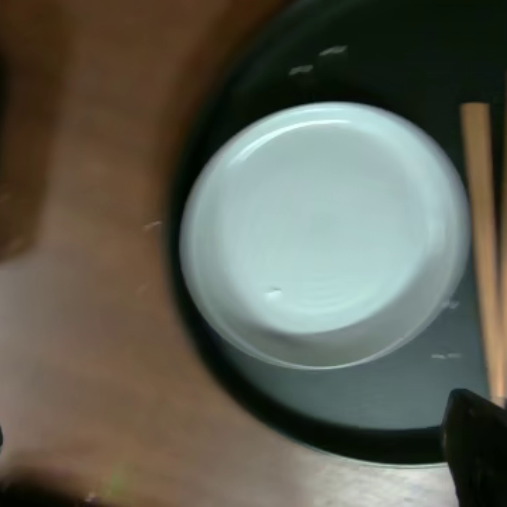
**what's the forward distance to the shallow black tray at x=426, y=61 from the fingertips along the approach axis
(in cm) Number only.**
24.9

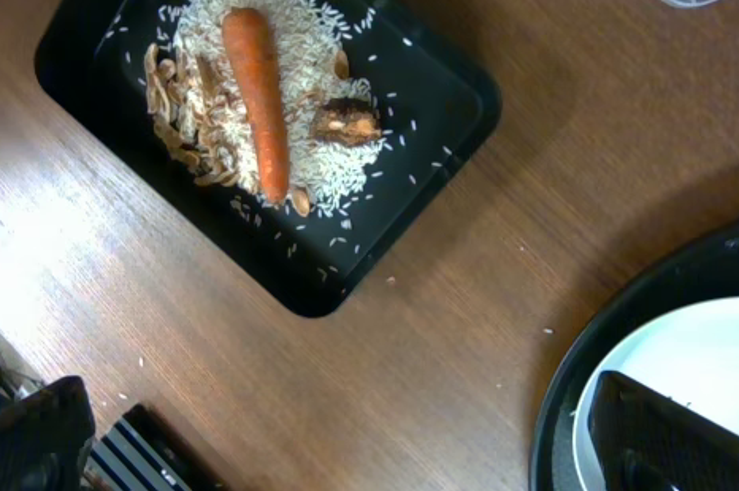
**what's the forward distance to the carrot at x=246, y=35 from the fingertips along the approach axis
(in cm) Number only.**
26.6

